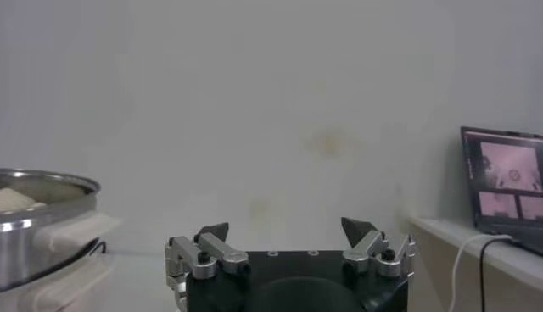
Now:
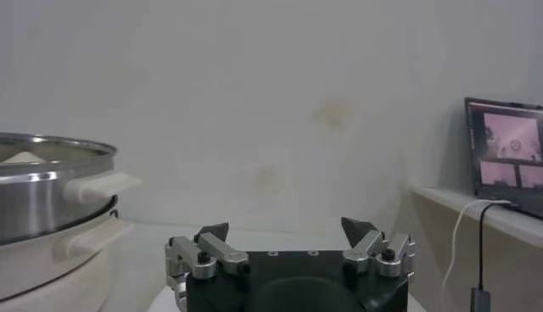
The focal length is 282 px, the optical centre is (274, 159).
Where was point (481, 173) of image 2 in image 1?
[480, 204]
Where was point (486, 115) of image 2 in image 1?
[483, 144]
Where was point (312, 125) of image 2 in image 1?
[307, 154]
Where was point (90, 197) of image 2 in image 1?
[61, 247]
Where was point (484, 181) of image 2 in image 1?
[483, 213]
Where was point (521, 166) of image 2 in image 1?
[521, 197]
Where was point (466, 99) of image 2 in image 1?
[462, 128]
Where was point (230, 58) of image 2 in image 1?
[224, 87]
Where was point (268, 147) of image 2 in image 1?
[261, 176]
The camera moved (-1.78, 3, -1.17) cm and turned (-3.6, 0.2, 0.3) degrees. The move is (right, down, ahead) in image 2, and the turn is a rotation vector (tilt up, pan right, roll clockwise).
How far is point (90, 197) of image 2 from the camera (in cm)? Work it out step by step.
In image 1: (61, 247)
Lens distortion: small
Corrected for the turn = (61, 247) rotated by (3.6, -0.2, -0.3) degrees = (64, 229)
Shift in y = 229 - 197 = 32 px
Pixels from centre = 229 - 159 = 70 px
Depth = (focal length * move down - pixels from centre * move ahead) / shift = (282 * 3 - 70 * (-1.17)) / 32 = (846 - (-81.9)) / 32 = 927.9 / 32 = 29.0 cm
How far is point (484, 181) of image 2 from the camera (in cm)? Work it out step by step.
In image 1: (483, 213)
Lens distortion: small
Corrected for the turn = (483, 213) rotated by (3.6, -0.2, -0.3) degrees = (480, 194)
Shift in y = 194 - 181 = 13 px
Pixels from centre = 194 - 159 = 35 px
Depth = (focal length * move down - pixels from centre * move ahead) / shift = (282 * 3 - 35 * (-1.17)) / 13 = (846 - (-40.95)) / 13 = 886.95 / 13 = 68.2 cm
